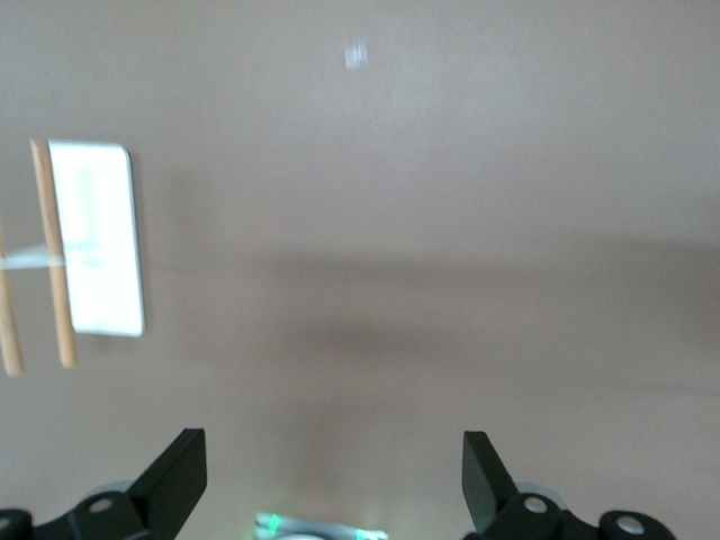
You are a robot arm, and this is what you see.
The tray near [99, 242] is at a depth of 0.55 metres.
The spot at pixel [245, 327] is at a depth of 0.57 metres.
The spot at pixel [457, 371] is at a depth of 0.57 metres.
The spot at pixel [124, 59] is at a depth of 0.50 metres.
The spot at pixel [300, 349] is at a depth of 0.58 metres.
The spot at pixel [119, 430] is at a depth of 0.63 metres.
